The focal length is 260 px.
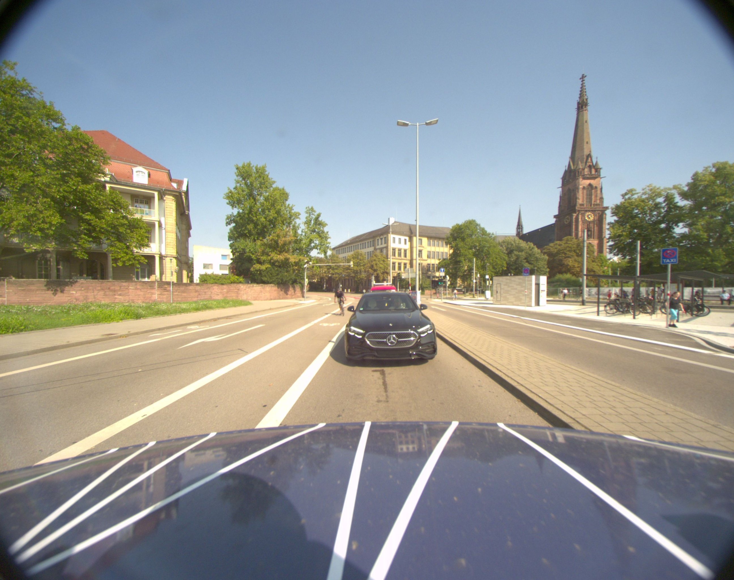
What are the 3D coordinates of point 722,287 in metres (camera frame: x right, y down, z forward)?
(41.31, -0.61, 30.05)

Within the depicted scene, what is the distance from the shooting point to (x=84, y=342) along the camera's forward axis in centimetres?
832

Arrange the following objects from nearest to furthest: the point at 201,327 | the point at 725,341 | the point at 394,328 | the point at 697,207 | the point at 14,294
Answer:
the point at 394,328, the point at 725,341, the point at 201,327, the point at 14,294, the point at 697,207

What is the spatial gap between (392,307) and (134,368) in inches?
267

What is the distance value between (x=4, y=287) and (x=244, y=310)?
19598 millimetres

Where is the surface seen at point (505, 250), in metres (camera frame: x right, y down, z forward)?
(37.68, -11.65, 70.67)

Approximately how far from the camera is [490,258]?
67.1 meters

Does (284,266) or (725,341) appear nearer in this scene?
(725,341)

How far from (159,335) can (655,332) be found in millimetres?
19635

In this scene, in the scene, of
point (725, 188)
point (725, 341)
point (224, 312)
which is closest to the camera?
point (725, 341)

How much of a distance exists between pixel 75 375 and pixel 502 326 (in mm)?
13546

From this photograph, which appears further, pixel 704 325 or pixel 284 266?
pixel 284 266

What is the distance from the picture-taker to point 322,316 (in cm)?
1650

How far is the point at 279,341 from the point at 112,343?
5.85 meters

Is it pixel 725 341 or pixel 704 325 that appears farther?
pixel 704 325

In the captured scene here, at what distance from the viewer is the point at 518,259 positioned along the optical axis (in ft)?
221

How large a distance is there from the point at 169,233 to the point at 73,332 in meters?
32.9

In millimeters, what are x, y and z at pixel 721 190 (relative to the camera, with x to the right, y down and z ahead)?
(49421, -14299, 36128)

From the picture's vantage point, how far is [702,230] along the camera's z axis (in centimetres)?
3818

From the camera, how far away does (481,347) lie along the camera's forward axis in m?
6.63

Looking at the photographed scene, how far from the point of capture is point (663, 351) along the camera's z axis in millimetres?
7087

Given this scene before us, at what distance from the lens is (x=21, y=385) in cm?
490

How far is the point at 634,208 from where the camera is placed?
48554 millimetres
